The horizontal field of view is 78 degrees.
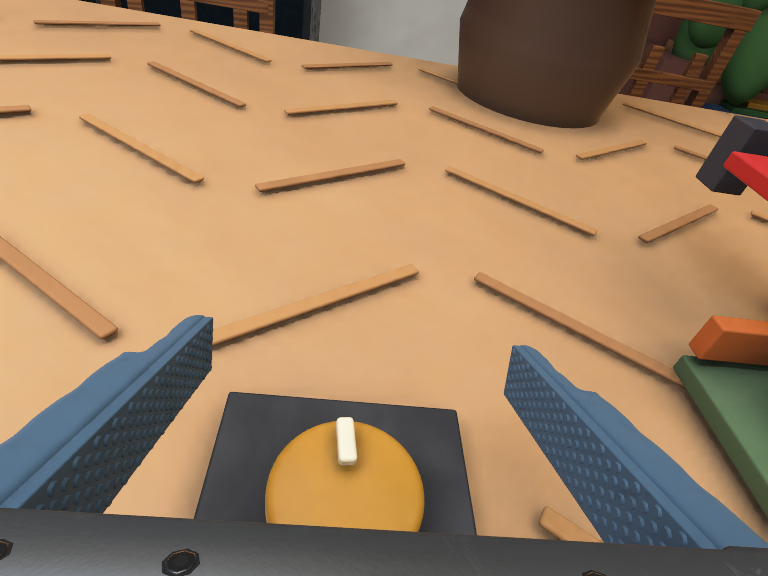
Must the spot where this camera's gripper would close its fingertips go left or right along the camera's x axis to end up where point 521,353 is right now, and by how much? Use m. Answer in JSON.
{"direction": "right", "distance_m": 0.067}

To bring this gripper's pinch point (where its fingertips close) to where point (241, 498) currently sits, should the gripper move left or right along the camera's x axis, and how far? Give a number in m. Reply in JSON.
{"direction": "left", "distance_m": 0.057}

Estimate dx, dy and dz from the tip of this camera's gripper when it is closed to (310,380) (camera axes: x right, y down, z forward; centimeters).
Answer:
(-3.7, 2.8, 9.0)

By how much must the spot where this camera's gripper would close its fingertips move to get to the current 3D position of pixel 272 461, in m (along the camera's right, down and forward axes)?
(-0.046, 0.055, 0.026)

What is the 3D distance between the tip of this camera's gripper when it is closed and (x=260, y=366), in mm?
116

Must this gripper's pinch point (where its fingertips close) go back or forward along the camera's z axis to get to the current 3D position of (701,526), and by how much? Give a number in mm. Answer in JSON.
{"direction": "back", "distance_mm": 107}

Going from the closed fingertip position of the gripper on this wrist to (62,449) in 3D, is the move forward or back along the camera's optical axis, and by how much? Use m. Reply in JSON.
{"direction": "back", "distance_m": 0.105}

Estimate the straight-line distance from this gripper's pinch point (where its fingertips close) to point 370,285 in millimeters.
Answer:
161

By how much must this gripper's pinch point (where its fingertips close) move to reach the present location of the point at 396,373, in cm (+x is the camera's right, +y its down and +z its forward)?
(1.7, 2.6, 10.5)

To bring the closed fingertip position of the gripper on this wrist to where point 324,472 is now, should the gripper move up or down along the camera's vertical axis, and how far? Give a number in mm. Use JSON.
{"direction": "down", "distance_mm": 49}

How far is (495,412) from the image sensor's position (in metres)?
0.300

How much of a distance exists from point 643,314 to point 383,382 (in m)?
0.249

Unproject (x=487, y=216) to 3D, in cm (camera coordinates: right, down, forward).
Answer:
(10.8, -7.5, 49.2)

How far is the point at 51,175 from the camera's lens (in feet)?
1.375

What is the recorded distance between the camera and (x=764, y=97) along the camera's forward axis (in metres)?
2.365

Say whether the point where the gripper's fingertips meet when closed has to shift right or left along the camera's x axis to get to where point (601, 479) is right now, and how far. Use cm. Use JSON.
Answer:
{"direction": "right", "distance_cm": 6.9}

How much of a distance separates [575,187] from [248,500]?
524mm

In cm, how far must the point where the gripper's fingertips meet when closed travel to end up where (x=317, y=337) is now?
12.4

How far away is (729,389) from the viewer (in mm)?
319
